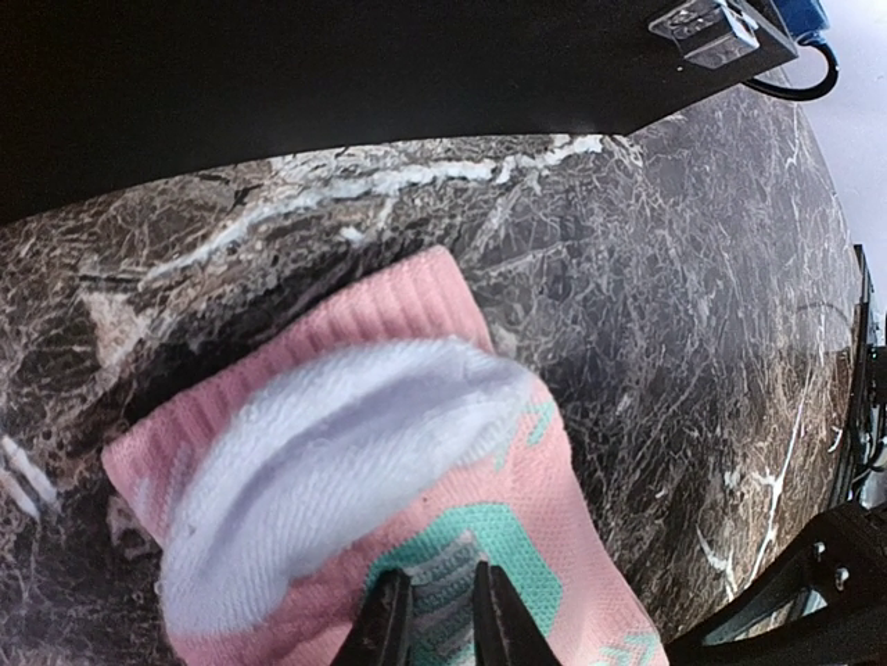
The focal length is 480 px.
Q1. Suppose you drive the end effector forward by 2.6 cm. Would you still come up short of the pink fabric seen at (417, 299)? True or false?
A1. true

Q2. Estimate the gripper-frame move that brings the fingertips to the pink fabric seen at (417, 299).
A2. 0.5 cm left, 4.9 cm up, 3.7 cm forward

